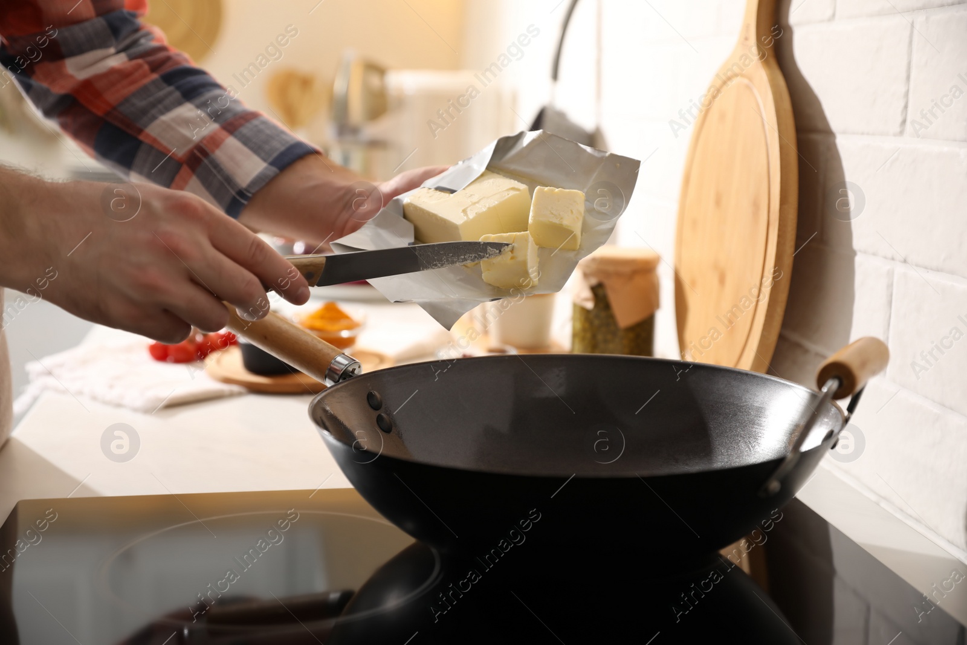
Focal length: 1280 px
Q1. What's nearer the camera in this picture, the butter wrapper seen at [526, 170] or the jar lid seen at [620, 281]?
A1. butter wrapper

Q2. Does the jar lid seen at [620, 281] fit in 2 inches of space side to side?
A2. no

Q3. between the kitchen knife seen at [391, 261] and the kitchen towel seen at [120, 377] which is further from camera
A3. kitchen towel

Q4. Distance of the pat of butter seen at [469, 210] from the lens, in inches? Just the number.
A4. 33.2

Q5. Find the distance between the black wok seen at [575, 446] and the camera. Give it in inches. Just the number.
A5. 33.0

